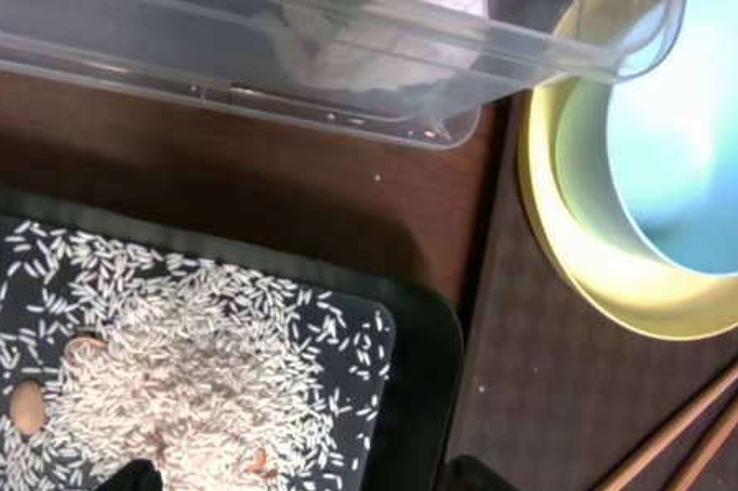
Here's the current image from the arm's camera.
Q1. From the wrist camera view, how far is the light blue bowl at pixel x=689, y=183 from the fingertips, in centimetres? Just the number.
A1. 28.5

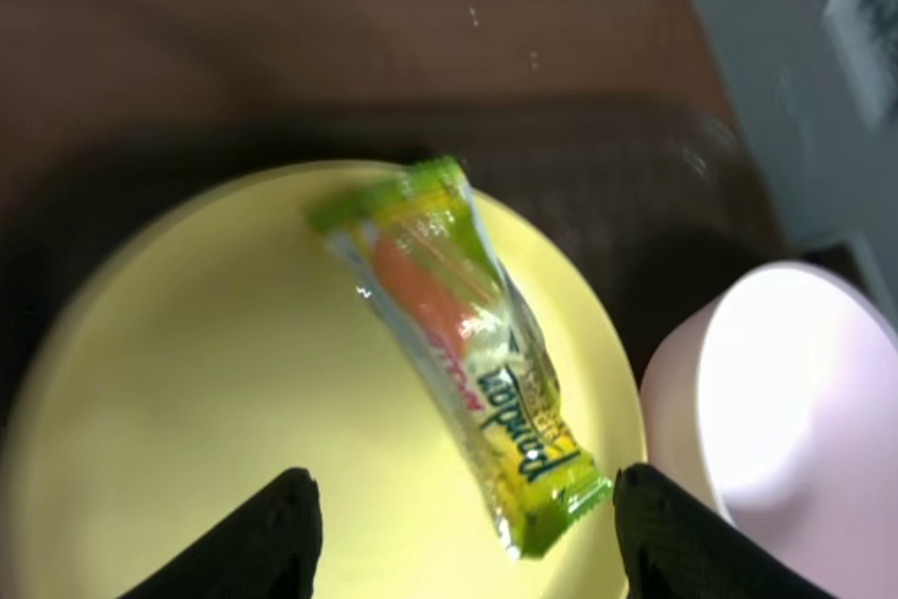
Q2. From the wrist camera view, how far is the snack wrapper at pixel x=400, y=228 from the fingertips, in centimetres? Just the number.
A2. 11.0

